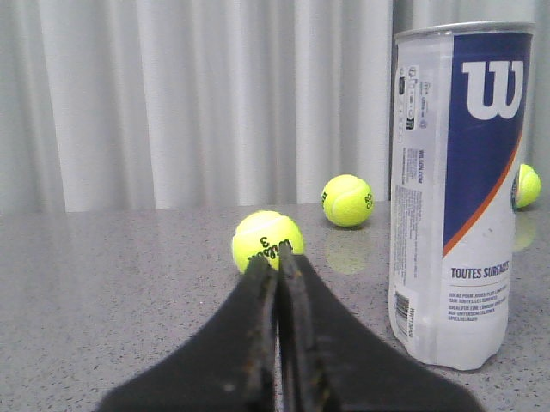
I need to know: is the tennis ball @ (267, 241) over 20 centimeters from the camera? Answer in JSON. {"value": true}
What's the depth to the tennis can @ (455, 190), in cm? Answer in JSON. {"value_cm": 23.8}
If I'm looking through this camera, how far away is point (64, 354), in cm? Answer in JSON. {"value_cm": 30.5}
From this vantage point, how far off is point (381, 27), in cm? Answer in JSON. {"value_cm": 61.4}
